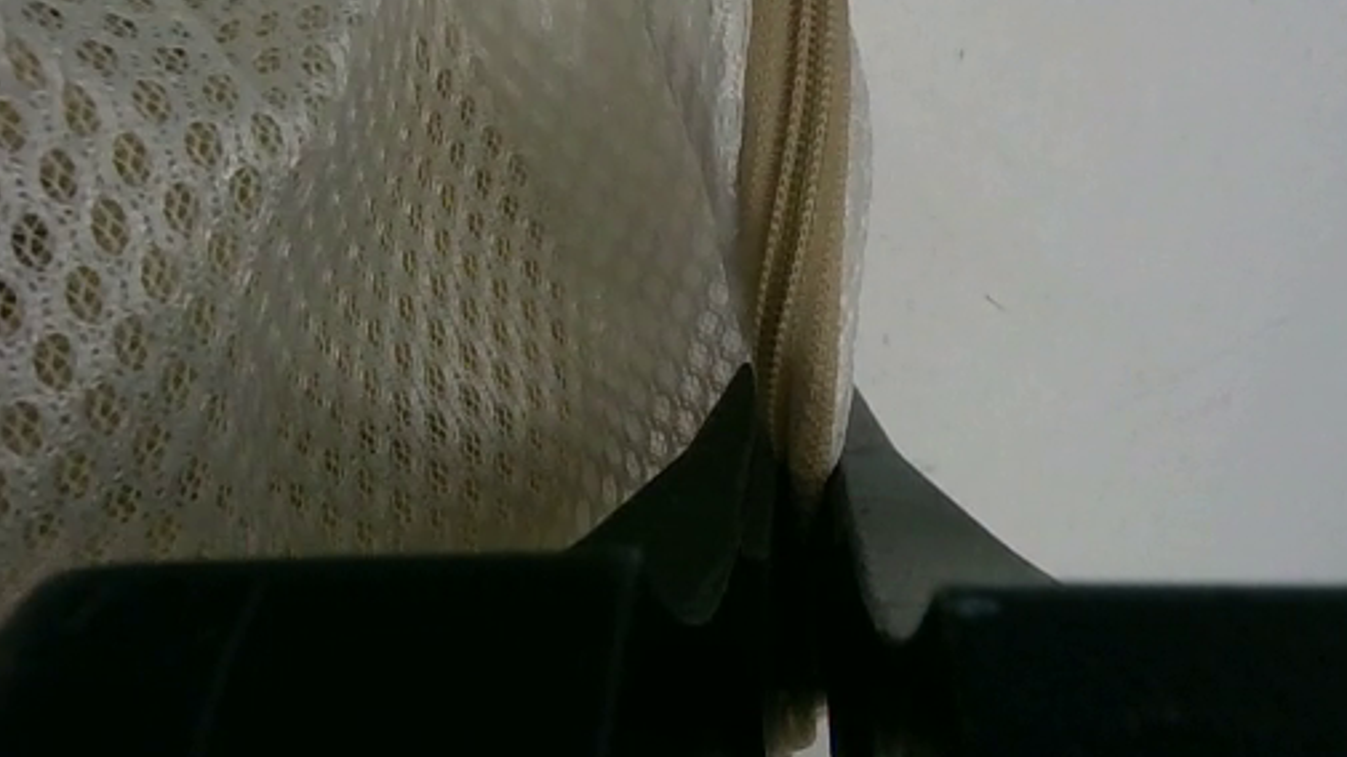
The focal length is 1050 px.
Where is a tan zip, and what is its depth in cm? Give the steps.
Position in the image: (793, 166)
Edges: (745, 95), (849, 87)
Size in pixels = sqrt((849 - 745)^2 + (95 - 87)^2) = 104 px
Actual size ≈ 1.1 cm
Depth = focal length * actual size / size in pixels = 1050 * 1.1 / 104 = 11.1 cm
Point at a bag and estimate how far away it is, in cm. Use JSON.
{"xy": [468, 217], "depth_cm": 14.1}
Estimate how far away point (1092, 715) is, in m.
0.031
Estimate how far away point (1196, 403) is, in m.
0.422
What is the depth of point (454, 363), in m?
0.142
